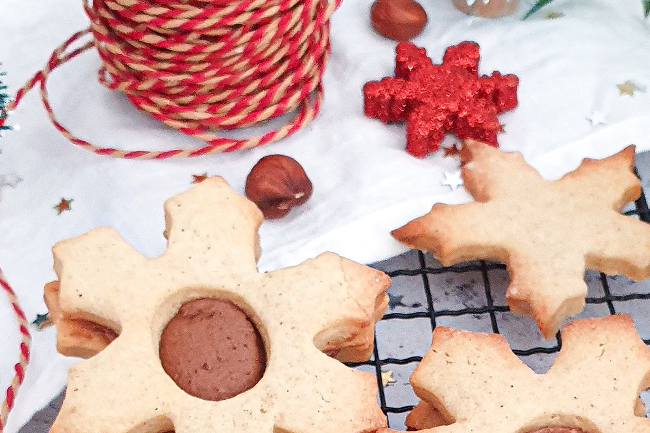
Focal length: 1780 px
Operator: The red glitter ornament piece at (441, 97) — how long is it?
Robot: 4 cm
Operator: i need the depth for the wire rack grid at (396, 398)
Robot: 42 cm
